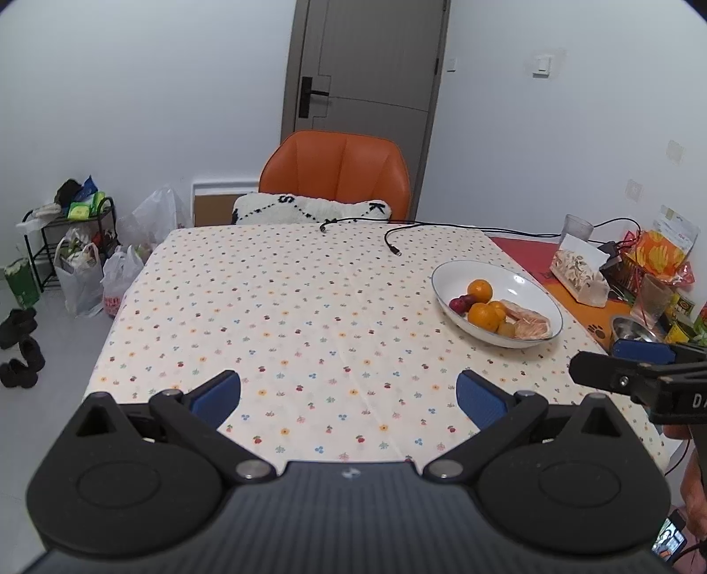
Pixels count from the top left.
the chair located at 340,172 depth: 102.8 cm
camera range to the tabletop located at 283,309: 41.5 cm
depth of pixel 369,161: 99.0 cm
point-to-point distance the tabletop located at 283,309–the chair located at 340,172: 74.5 cm
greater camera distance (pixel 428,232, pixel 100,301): pixel 100,301
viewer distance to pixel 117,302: 131.6 cm
